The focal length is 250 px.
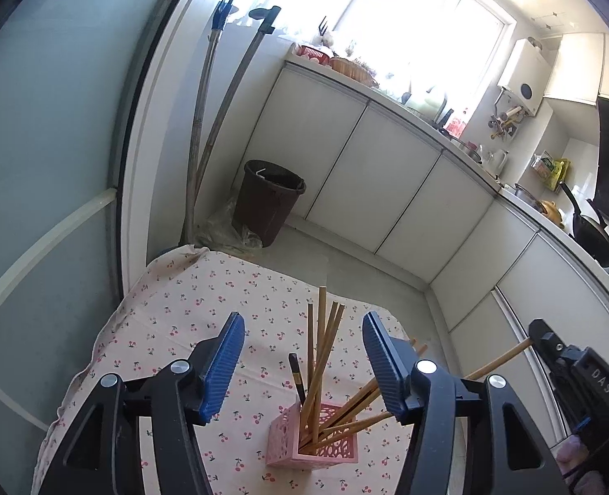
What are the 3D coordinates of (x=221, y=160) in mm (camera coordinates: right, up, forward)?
(-308, 326, 875)

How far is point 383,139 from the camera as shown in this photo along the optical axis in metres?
0.999

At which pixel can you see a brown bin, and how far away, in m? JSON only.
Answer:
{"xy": [268, 200], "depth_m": 0.910}

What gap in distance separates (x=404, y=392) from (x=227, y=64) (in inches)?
28.06

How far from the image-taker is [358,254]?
51.60 inches

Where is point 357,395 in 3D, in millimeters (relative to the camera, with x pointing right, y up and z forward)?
(60, -168, 250)

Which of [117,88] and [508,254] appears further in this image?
[508,254]

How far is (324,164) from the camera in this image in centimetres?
109.5

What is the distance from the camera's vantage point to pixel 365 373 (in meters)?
0.421

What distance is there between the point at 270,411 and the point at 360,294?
34.05 inches

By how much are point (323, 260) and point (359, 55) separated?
4.350 feet

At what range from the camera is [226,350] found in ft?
0.295

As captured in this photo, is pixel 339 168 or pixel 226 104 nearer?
pixel 226 104

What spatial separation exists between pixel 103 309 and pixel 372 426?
0.479 m

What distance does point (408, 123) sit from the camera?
3.110ft

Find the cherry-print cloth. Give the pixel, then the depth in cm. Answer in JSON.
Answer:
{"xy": [182, 316], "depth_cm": 36.6}

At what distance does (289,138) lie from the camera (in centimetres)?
105.3

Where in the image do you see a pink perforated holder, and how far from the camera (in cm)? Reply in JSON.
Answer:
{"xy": [313, 439], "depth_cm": 22.9}

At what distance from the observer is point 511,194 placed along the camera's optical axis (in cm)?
89.2

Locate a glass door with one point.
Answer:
(37,151)

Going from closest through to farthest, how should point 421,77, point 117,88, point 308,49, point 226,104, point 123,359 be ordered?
point 117,88 < point 123,359 < point 226,104 < point 308,49 < point 421,77
